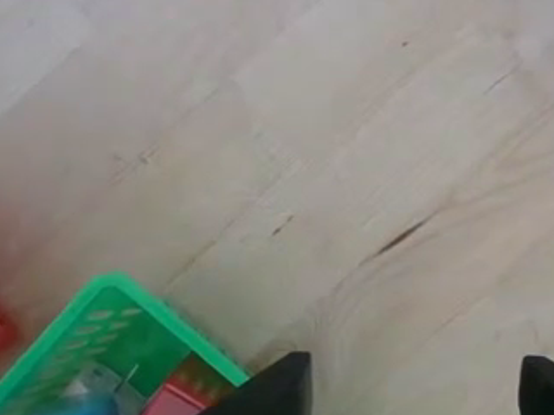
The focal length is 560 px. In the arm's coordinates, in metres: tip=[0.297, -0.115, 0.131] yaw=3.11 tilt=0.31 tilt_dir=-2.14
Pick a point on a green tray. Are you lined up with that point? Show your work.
Green tray: at (115, 310)
Going straight down, the gripper lands at: (334, 298)
Gap right in the image ≈ -0.084 m
Gap up in the image ≈ 0.001 m
Image right, in the arm's axes = (cos(yaw), sin(yaw)) = (cos(3.11), sin(3.11)) = (-1.000, 0.032)
Image up, in the arm's axes = (-sin(yaw), cos(yaw)) = (-0.032, -1.000)
Move = gap right · image right + gap up · image up = -0.084 · (-1.000, 0.032) + 0.001 · (-0.032, -1.000) = (0.084, -0.004) m
Target = tip + move = (0.297, -0.115) + (0.084, -0.004) = (0.381, -0.119) m
Length of the move = √(0.084² + (-0.004)²) = 0.084 m
Lined up (within 0.02 m)? 0.084 ≥ 0.02, so no
